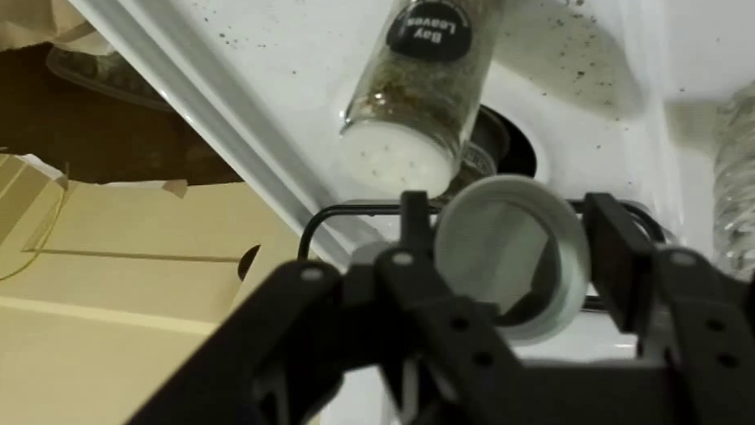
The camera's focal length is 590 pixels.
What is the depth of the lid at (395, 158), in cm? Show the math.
True span ≈ 3.8 cm
Opposite edges: (342, 133), (448, 184)
Apparent span = √((448 - 342)² + (184 - 133)²) = 118 px
Distance = focal length × true span / apparent span = 590 × 3.8 / 118 = 19.0 cm
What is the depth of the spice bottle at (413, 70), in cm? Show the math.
True span ≈ 3.8 cm
Opposite edges: (371, 56), (480, 93)
Apparent span = √((480 - 371)² + (93 - 56)²) = 115 px
Distance = focal length × true span / apparent span = 590 × 3.8 / 115 = 19.5 cm
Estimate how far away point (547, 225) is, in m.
0.174
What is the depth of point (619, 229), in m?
0.141
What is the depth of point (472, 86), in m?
0.198
